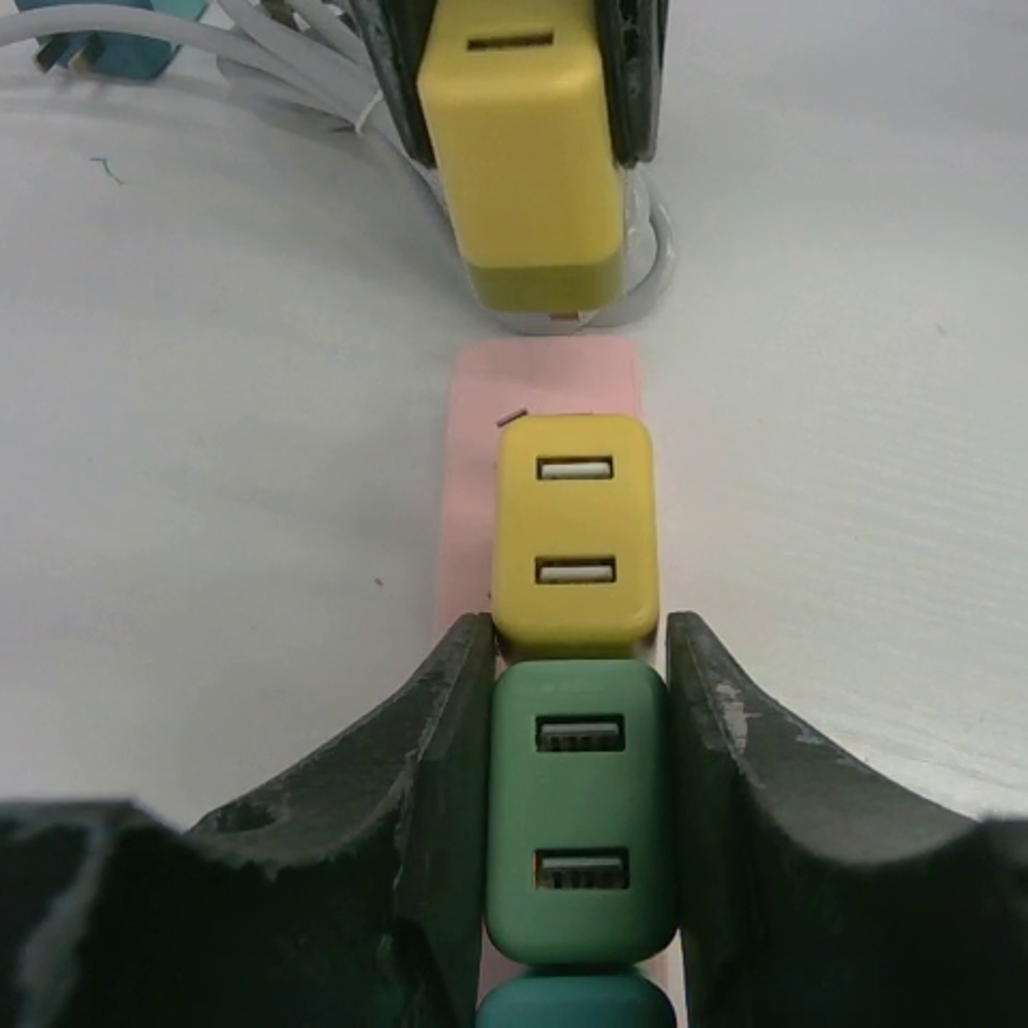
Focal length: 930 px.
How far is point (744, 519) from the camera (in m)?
0.227
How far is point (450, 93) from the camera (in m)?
0.123
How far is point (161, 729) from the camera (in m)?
0.205
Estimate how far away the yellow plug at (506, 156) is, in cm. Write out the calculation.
Physical size ≈ 2.5 cm
Opposite edges: (439, 168), (610, 140)
Size in the image = √((610 − 439)² + (168 − 140)²) = 173 px
Depth = focal length × physical size / size in the image = 930 × 2.5 / 173 = 13.4 cm
